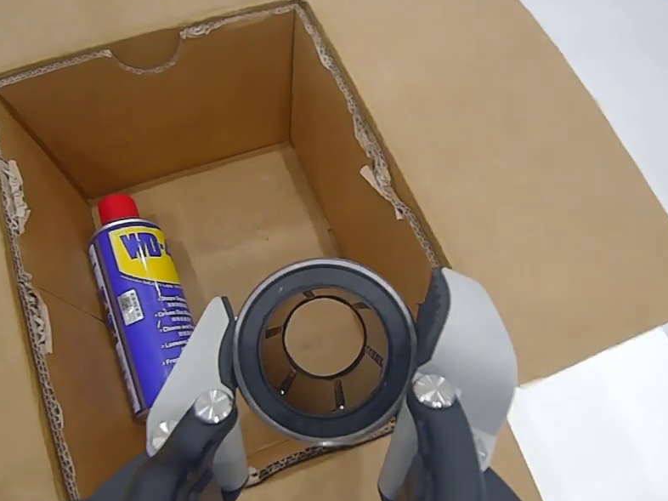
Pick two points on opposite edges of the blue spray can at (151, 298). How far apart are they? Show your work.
Real span ≈ 5.9 cm
Edges: (106, 311), (182, 290)
Apparent span = √((182 - 106)² + (311 - 290)²) = 79 px
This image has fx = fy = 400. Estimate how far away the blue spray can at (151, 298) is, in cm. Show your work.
Distance from the camera = focal length · real span / apparent span = 400 · 5.9 / 79 = 29.9 cm
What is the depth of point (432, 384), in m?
0.085
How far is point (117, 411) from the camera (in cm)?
27.3
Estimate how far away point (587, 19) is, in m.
1.411
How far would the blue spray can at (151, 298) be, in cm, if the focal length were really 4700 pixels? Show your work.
Distance from the camera = focal length · real span / apparent span = 4700 · 5.9 / 79 = 351.0 cm
